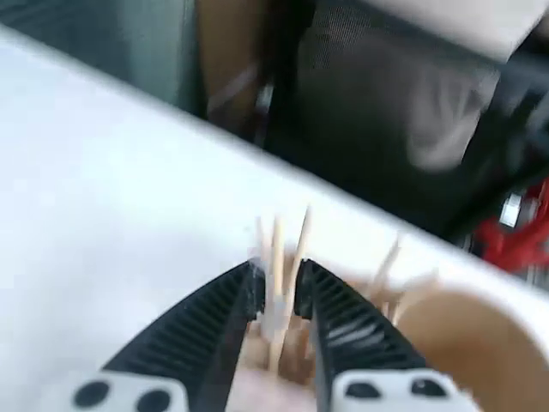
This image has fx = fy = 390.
Input: How far does the camera sit from the point at column 254, row 299?
1: 51.4 cm
2: 25.7 cm
3: 12.8 cm
Output: 3
Input: What is the depth value of the point at column 159, row 120?
1: 47.7 cm
2: 72.2 cm
3: 165.1 cm
4: 109.1 cm
Output: 1
Input: depth from camera for the point at column 174, row 71
1: 188.1 cm
2: 95.2 cm
3: 371.7 cm
Output: 2
